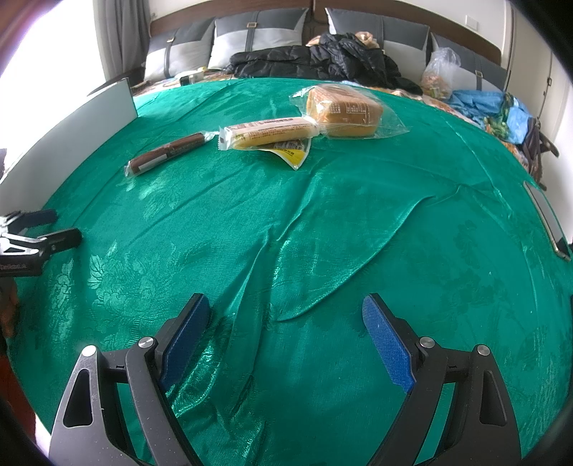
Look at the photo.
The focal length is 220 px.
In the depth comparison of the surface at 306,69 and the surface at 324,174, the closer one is the surface at 324,174.
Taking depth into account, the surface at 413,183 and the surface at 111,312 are 11 inches apart.
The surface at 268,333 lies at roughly 4 inches from the camera.
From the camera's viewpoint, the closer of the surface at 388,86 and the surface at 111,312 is the surface at 111,312.
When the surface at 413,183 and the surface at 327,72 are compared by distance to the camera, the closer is the surface at 413,183.
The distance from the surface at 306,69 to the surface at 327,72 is 4 inches.
